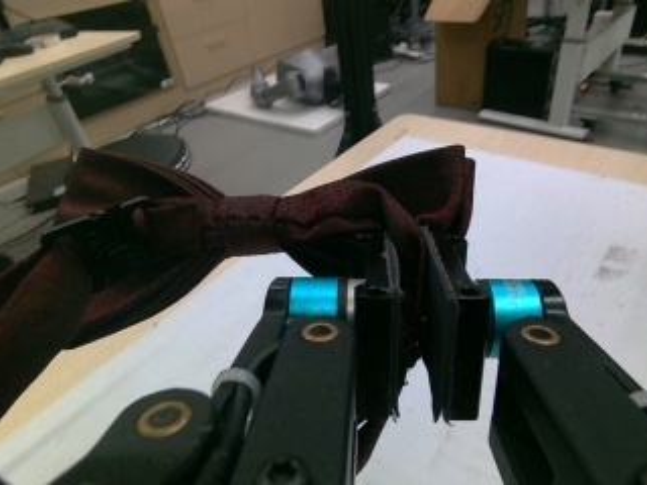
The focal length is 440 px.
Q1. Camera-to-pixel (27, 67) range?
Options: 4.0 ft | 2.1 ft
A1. 4.0 ft

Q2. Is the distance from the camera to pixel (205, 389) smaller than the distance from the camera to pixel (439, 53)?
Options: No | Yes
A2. Yes

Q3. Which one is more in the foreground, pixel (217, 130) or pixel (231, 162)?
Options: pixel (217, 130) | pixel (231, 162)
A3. pixel (231, 162)

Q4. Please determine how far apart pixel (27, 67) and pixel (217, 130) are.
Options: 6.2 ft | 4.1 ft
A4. 4.1 ft

